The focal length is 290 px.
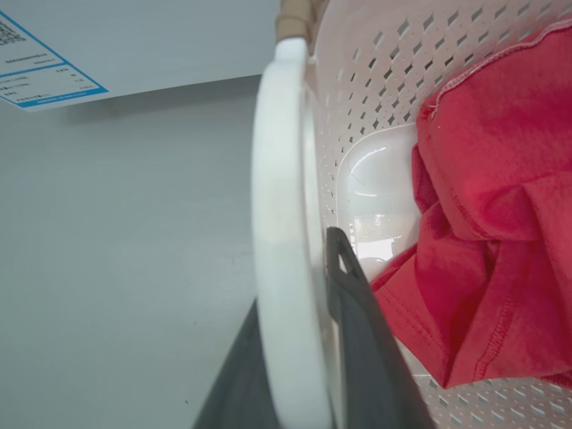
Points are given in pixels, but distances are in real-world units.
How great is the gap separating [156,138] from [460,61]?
226 mm

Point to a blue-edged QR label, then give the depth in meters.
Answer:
(3,54), 0.164 meters

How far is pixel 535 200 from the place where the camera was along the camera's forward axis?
13.1 centimetres

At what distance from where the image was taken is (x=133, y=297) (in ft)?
0.753

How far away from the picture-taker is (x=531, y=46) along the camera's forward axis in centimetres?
14.0

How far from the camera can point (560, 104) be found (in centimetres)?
13.6

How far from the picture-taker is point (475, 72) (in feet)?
0.515

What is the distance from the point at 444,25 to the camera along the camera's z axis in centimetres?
14.2

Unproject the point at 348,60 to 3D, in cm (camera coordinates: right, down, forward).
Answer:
(3.1, -7.7, 14.6)

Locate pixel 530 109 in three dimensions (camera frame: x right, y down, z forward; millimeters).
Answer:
(131, -57, 144)

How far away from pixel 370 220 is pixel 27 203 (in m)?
0.276

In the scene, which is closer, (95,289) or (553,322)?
(553,322)

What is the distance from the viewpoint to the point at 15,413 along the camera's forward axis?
0.726 ft

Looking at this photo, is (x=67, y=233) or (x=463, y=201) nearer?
(x=463, y=201)

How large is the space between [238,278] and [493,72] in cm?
21.0

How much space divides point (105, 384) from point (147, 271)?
8.9 centimetres

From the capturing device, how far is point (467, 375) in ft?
0.486

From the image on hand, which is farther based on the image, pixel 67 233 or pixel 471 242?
pixel 67 233
